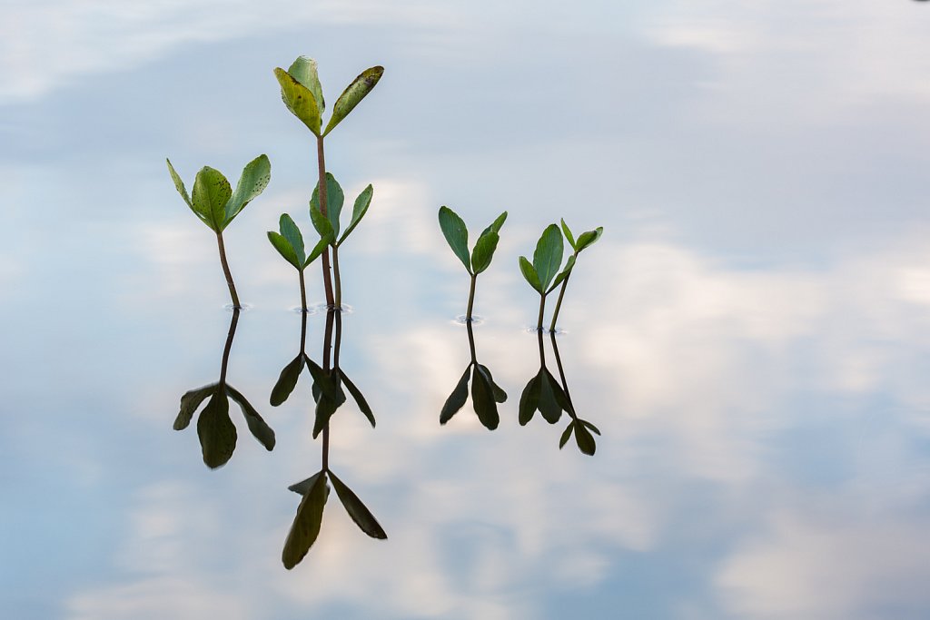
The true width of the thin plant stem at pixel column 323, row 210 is 0.3 centimeters.
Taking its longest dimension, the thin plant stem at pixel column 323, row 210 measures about 10.1 centimeters.
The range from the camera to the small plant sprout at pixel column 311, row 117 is 108.1 centimeters.
